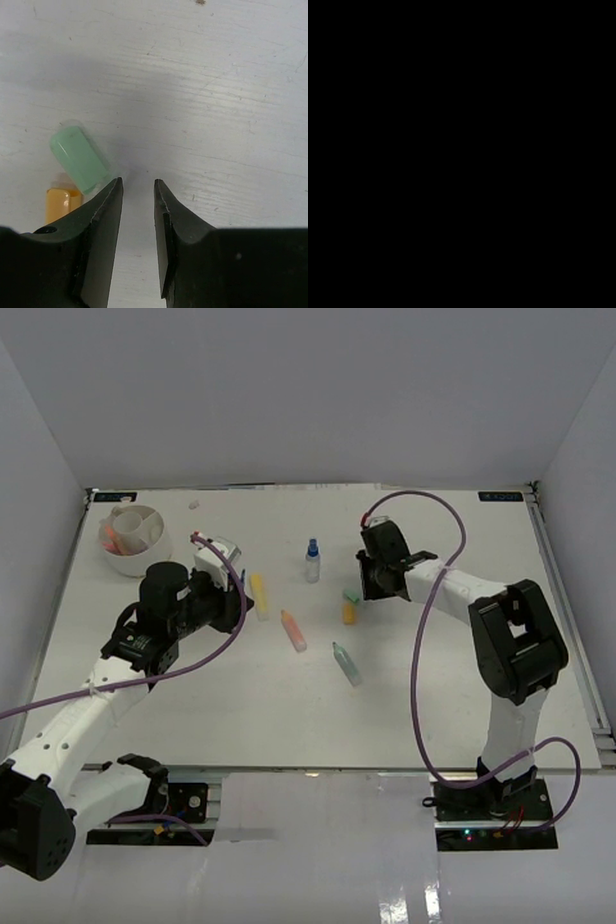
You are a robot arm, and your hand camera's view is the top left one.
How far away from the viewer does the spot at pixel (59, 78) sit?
~0.164 metres
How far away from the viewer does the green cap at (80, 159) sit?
~0.161 metres
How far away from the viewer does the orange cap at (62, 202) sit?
~0.165 metres
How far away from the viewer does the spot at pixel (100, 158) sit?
~0.175 metres
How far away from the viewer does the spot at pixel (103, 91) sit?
~0.166 metres
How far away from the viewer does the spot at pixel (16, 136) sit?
~0.172 metres
